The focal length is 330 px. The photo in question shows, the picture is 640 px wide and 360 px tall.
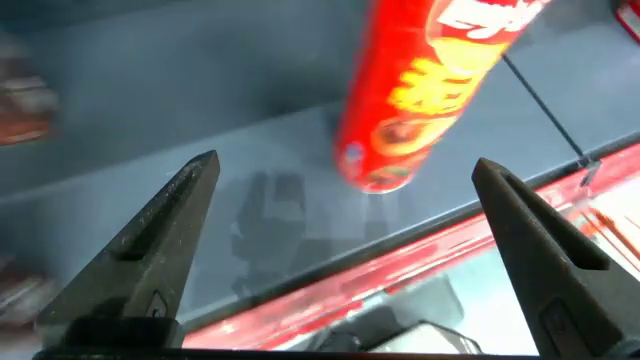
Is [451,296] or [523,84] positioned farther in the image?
[451,296]

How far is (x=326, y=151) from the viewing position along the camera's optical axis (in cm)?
26.2

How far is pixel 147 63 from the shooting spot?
28.2 cm

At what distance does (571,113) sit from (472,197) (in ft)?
0.548

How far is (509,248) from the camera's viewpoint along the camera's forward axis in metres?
0.102

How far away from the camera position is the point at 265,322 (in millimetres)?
213

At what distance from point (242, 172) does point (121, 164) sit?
9.1cm

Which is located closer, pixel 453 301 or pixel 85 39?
pixel 85 39

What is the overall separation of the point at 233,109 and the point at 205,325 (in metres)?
0.165

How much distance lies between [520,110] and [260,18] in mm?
271

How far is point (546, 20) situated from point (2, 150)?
559 mm

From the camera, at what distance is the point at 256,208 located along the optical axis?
238mm

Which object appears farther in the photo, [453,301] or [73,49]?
[453,301]

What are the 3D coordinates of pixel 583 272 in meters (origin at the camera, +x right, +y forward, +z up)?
(0.063, 0.076, -0.021)

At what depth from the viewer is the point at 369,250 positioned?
234mm

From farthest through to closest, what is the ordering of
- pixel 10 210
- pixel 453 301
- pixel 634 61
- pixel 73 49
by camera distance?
1. pixel 453 301
2. pixel 634 61
3. pixel 73 49
4. pixel 10 210

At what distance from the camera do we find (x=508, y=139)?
301 mm

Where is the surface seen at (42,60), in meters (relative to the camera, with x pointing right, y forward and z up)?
(-0.238, 0.275, 0.107)

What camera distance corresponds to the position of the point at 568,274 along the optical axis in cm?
7.7

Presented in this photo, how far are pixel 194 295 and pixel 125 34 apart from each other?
245 millimetres

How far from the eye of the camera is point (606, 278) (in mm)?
75

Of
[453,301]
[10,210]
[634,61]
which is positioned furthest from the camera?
[453,301]

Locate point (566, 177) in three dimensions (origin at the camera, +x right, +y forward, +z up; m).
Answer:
(0.223, 0.290, 0.006)
